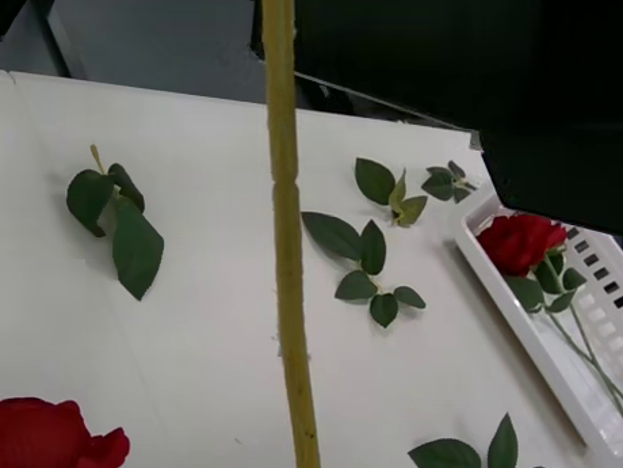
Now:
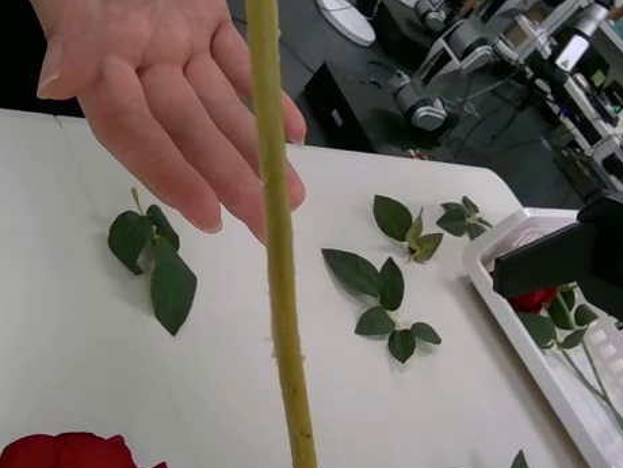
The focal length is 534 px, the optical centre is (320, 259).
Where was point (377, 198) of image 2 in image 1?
[358, 161]
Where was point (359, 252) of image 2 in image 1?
[339, 216]
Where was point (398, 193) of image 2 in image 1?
[381, 156]
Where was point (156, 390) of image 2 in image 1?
[119, 355]
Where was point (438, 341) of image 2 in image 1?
[422, 305]
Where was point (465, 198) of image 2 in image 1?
[451, 163]
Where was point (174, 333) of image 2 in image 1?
[139, 297]
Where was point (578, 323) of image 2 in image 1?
[567, 287]
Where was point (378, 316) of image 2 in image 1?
[359, 280]
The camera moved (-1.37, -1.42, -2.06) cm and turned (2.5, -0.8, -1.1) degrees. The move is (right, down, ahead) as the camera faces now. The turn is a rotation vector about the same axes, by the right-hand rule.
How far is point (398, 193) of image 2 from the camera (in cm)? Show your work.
In image 1: (381, 156)
Lens distortion: small
Without the rotation = (381, 156) rotated by (-2.5, 0.8, 1.1) degrees = (390, 181)
Disparity in y = 181 - 193 = -12 px
Pixels from centre = 181 - 259 = -78 px
Depth = (focal length × move down - pixels from centre × move ahead) / disparity = (534 × (-1.42) - (-78) × (-2.06)) / (-12) = (-758.28 - 160.68) / (-12) = -918.96 / (-12) = 76.6 cm
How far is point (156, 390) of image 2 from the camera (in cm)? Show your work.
In image 1: (119, 355)
Lens distortion: small
Without the rotation = (119, 355) rotated by (-2.5, 0.8, 1.1) degrees = (124, 375)
Disparity in x = 124 - 156 = -32 px
Pixels from centre = 124 - 320 = -196 px
Depth = (focal length × move right - pixels from centre × move ahead) / disparity = (534 × (-1.37) - (-196) × (-2.06)) / (-32) = (-731.58 - 403.76) / (-32) = -1135.34 / (-32) = 35.5 cm
